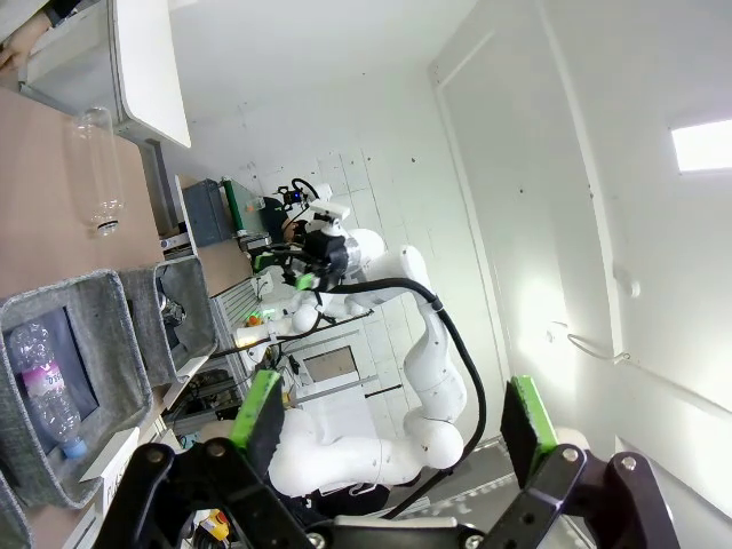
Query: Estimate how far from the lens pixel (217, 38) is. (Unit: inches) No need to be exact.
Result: Approximately 83in.
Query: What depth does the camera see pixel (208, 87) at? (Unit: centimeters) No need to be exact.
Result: 271cm from the camera.
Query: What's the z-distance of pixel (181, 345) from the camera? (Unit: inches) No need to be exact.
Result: Roughly 36in.
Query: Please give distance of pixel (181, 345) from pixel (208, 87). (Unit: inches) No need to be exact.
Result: It comes to 99in.
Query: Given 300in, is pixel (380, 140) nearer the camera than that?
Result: yes
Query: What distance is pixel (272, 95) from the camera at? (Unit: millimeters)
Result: Pixel (272, 95) sits about 3164mm away.
